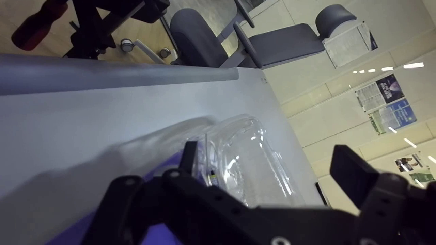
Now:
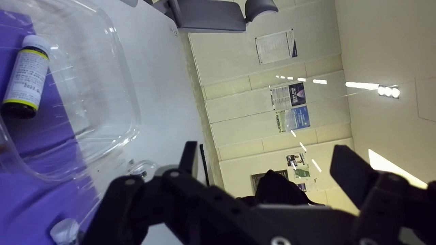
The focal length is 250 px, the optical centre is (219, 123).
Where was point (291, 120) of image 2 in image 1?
[389, 119]
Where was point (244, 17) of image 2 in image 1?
[318, 34]
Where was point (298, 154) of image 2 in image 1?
[411, 156]
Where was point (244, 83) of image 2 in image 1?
[322, 92]
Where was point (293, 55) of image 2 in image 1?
[373, 48]
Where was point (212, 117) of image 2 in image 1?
[296, 135]
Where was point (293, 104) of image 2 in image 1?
[387, 100]
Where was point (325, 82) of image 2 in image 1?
[422, 64]
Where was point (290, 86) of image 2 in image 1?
[378, 82]
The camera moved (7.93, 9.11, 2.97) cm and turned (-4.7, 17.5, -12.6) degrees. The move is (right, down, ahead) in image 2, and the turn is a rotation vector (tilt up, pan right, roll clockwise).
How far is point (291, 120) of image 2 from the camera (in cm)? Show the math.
In image 1: (389, 119)
Lens distortion: small
Without the rotation = (389, 119) rotated by (4.7, -17.5, 12.6) degrees = (294, 125)
Parallax in y = 125 - 120 = 5 px, too small to triangulate
Depth: about 489.5 cm
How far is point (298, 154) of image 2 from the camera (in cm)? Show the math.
In image 1: (411, 156)
Lens distortion: small
Without the rotation = (411, 156) rotated by (4.7, -17.5, 12.6) degrees = (302, 159)
Parallax in y = 159 - 154 = 5 px, too small to triangulate
Depth: about 499.6 cm
